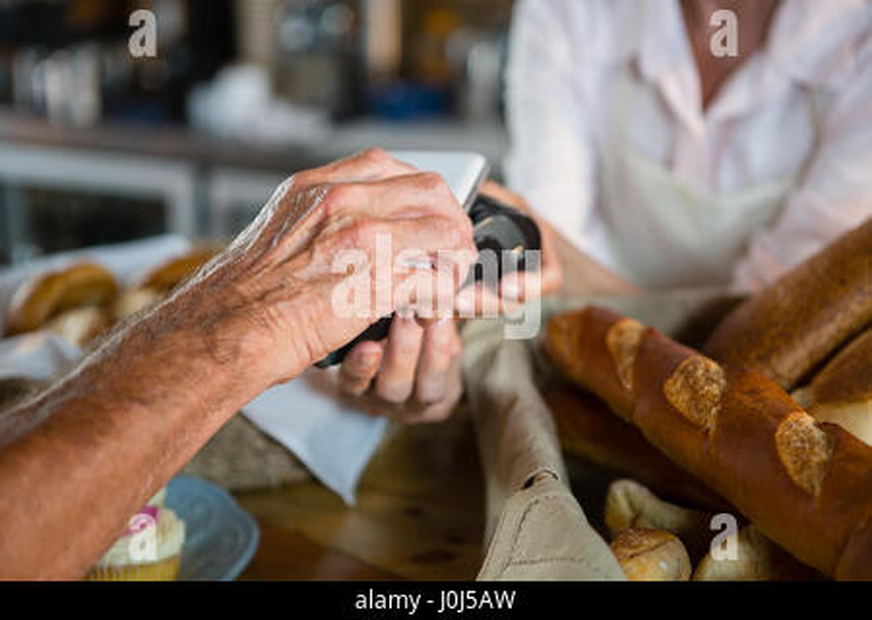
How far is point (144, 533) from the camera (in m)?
0.631
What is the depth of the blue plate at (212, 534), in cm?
67.7
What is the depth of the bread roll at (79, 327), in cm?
92.6
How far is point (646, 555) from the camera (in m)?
0.483
